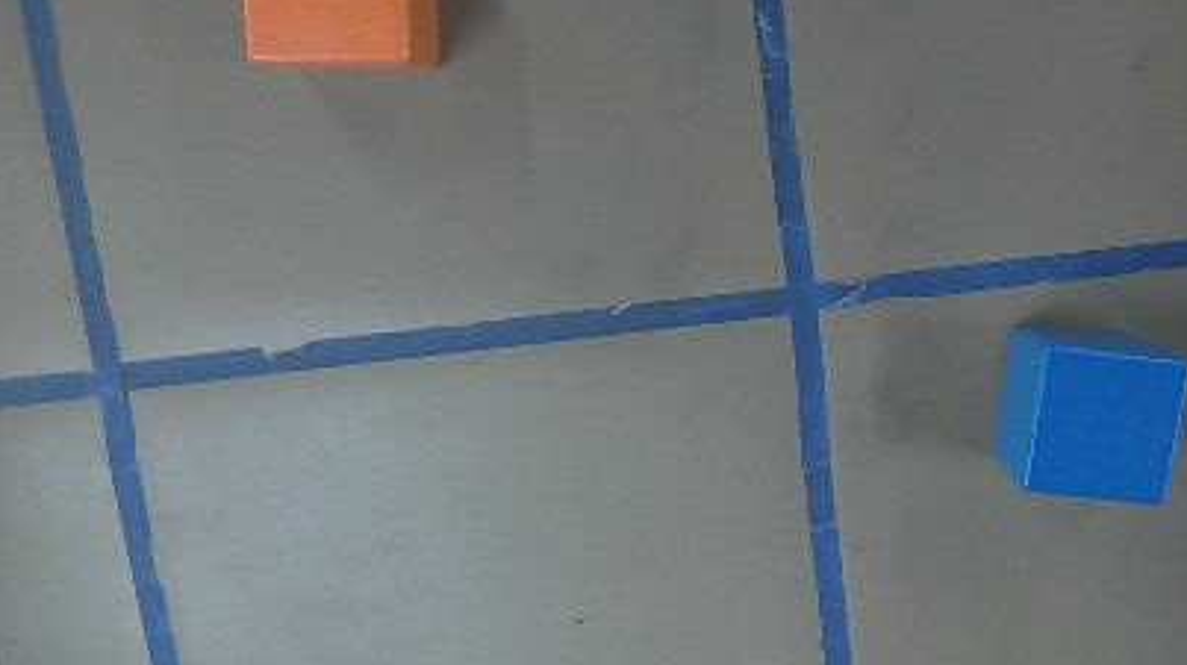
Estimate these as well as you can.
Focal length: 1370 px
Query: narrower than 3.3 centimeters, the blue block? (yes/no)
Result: no
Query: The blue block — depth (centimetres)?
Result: 44.9 centimeters
